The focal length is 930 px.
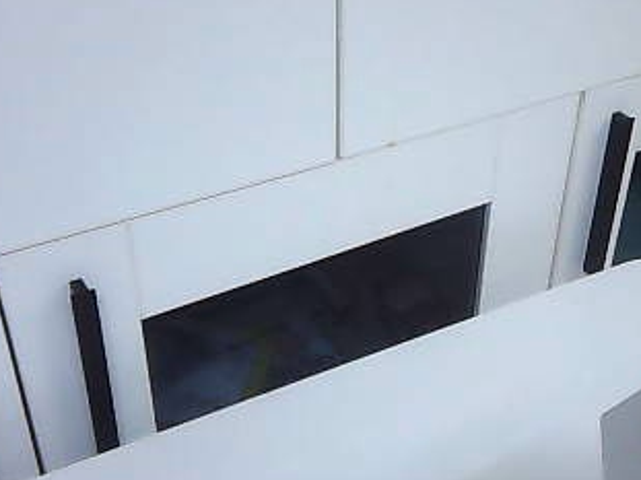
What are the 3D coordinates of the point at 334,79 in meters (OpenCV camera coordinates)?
(0.008, -0.092, 0.536)

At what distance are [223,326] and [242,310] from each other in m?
0.01

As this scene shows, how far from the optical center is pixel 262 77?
0.51 meters

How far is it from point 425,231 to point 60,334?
247 millimetres

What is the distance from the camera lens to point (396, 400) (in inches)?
22.21

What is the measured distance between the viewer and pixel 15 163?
47.1cm

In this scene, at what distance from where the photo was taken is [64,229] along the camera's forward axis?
19.80 inches

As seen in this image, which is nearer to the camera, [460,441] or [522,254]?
[460,441]

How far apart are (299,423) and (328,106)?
18.6 cm

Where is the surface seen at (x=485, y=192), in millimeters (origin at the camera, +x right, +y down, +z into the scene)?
(116, -34, 653)

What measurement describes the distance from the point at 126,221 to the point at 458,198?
0.23 m

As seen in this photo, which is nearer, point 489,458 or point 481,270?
point 489,458

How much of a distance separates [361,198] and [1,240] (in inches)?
8.48

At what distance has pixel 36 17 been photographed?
438mm

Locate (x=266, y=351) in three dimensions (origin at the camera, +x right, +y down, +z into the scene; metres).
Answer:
(-0.035, 0.074, 0.628)

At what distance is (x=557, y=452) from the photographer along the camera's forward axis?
1.732 feet

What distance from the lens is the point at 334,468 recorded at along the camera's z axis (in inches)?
20.60

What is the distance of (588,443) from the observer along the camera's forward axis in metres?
0.53

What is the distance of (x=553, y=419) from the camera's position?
21.63 inches

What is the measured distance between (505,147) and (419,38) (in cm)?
12.5
